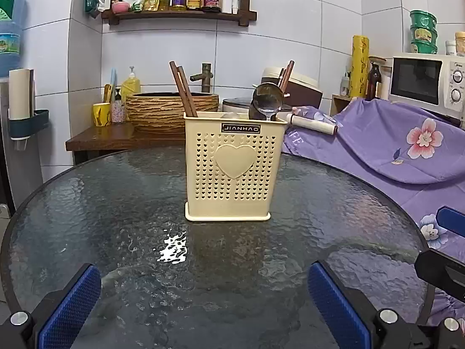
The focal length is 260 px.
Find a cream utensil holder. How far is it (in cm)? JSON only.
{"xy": [232, 167], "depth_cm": 36.0}
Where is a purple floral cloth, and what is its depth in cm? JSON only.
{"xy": [416, 154], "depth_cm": 67.8}
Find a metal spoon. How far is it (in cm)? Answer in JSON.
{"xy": [267, 101], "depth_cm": 35.5}
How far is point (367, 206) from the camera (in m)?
0.46
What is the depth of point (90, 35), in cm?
95.5
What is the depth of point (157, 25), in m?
1.11
